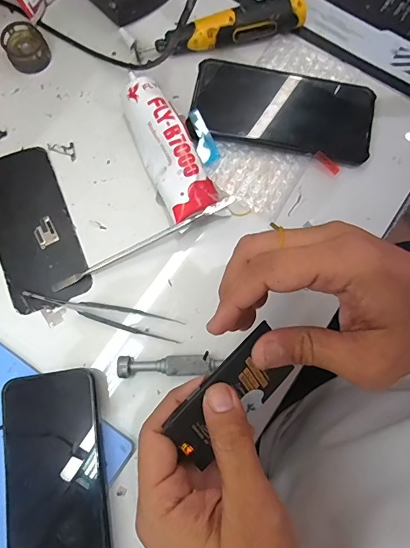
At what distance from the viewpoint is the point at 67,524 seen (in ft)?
0.894

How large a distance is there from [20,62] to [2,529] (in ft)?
1.306

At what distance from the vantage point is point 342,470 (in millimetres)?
309

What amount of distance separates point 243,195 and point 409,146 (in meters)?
0.160

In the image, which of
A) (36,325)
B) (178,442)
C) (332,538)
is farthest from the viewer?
(36,325)

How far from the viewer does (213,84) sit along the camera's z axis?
14.50 inches

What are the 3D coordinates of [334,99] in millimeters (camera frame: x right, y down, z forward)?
(118, -160, 365)

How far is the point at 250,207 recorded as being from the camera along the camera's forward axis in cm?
34.8

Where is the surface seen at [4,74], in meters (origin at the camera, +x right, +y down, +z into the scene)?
(-0.195, -0.193, 0.384)

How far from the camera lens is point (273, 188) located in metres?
0.351

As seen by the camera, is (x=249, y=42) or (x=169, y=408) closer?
(x=169, y=408)

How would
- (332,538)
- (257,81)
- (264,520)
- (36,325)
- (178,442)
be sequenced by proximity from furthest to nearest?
1. (257,81)
2. (36,325)
3. (332,538)
4. (178,442)
5. (264,520)

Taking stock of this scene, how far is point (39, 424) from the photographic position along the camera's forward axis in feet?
0.956

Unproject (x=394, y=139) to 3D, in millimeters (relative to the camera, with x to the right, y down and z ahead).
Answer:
(174, -123, 365)

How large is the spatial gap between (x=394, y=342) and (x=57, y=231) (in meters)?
0.278

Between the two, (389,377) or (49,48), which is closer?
(389,377)

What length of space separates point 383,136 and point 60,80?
311mm

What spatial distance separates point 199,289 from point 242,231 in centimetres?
6.4

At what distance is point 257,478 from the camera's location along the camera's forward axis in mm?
198

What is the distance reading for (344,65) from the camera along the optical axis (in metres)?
0.383

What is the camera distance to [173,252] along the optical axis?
345 mm

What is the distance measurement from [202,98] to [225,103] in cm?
2.1

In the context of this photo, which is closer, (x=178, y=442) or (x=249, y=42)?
(x=178, y=442)
